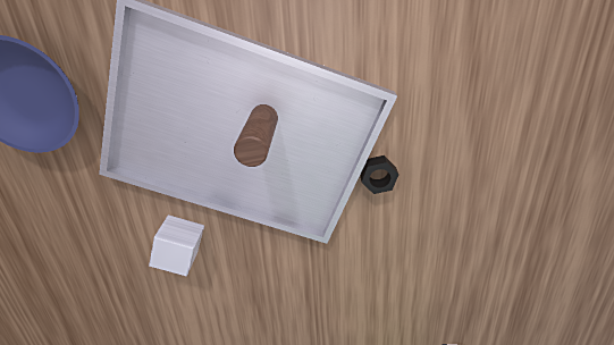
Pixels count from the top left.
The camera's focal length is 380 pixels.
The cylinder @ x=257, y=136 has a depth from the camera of 9.0 inches.
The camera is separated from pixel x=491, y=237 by 13.2 inches.
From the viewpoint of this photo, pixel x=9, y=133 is 11.4 inches away.
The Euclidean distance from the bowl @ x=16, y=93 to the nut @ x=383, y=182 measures 11.4 inches.
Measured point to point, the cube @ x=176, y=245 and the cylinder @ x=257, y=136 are 5.5 inches apart.
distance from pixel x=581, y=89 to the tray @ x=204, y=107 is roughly 10.8 inches
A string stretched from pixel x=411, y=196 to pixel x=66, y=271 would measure 13.3 inches.
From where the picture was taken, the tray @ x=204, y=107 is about 11.2 inches away.
